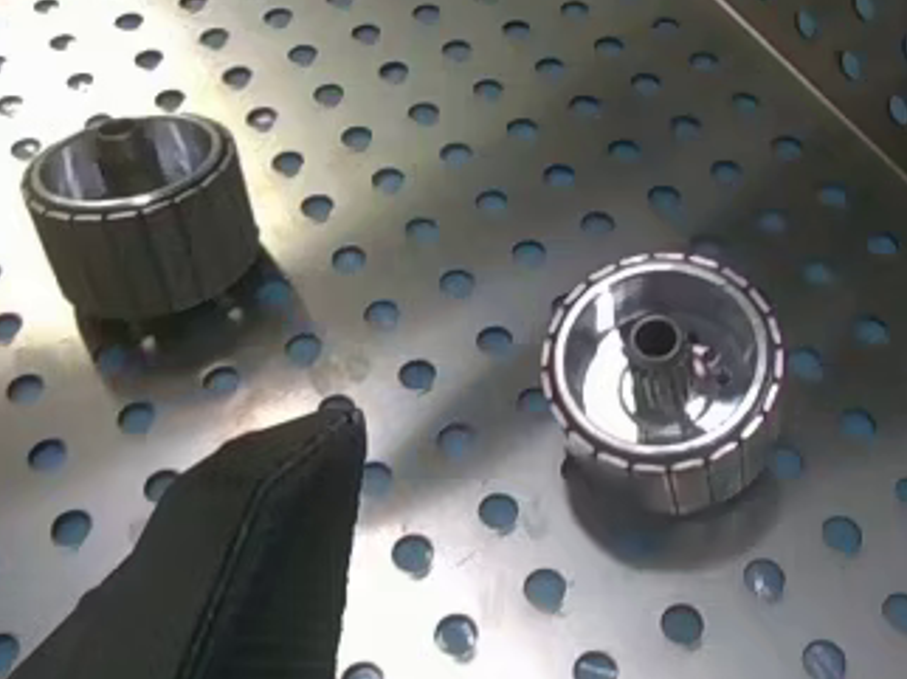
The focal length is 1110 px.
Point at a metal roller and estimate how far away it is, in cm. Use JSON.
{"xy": [136, 201], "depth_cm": 17.8}
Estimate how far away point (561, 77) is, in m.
0.232
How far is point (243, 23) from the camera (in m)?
0.241
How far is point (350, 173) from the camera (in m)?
0.214
